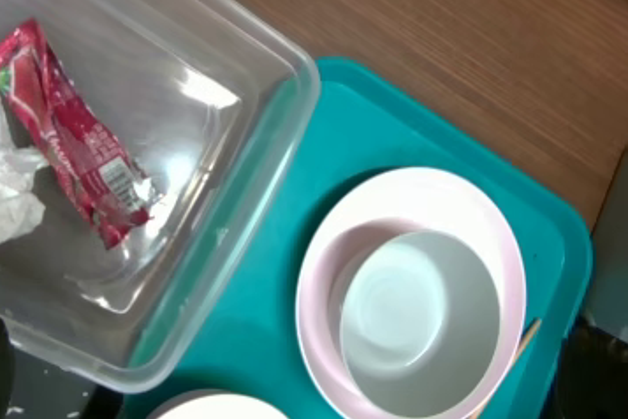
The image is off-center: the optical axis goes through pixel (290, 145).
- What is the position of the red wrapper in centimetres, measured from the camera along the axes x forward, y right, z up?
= (33.8, -10.9, -2.1)
